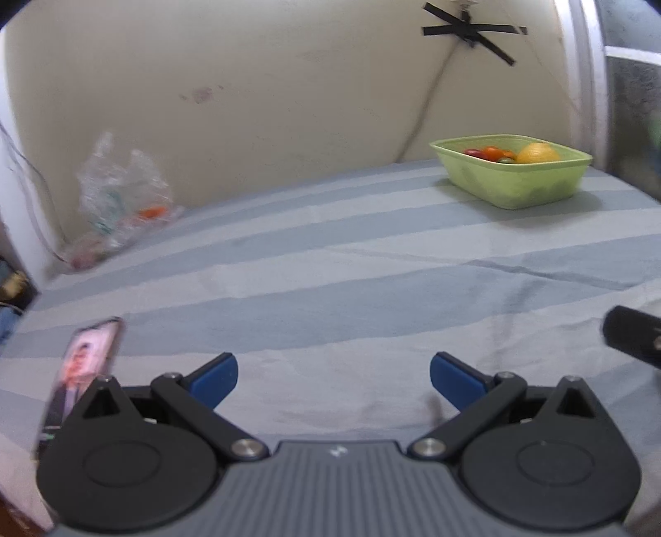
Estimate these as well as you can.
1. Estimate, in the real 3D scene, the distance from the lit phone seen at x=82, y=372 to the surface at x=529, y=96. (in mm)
roughly 817 mm
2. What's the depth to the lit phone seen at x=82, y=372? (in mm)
roughly 198 mm
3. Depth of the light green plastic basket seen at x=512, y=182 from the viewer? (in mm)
roughly 259 mm
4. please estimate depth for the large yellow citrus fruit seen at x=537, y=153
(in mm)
roughly 273 mm
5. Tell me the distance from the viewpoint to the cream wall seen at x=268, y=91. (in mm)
roughly 462 mm
